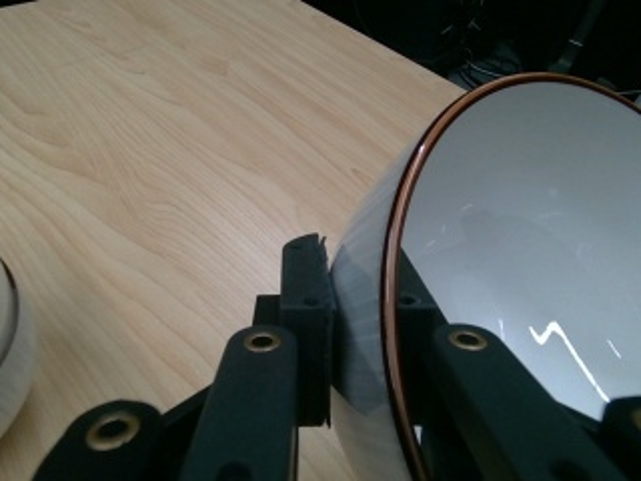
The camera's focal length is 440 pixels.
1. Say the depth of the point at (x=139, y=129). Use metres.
about 0.349m
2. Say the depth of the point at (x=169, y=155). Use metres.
about 0.333m
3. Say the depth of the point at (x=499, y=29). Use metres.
about 2.002m
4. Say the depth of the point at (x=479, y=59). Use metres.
about 2.068m
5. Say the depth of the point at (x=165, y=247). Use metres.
about 0.275m
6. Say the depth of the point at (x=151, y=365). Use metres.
about 0.224m
